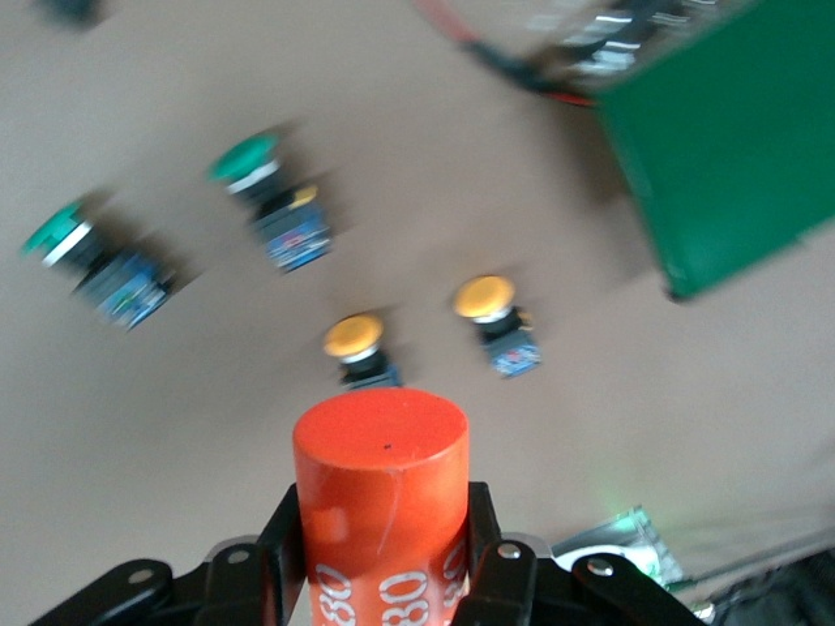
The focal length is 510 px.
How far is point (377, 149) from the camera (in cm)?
31.8
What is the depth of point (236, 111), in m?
0.297
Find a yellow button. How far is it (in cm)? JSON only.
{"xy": [488, 294], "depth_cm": 35.7}
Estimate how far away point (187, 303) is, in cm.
36.2
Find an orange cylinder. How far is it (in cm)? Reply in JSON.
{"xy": [381, 453], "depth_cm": 11.6}
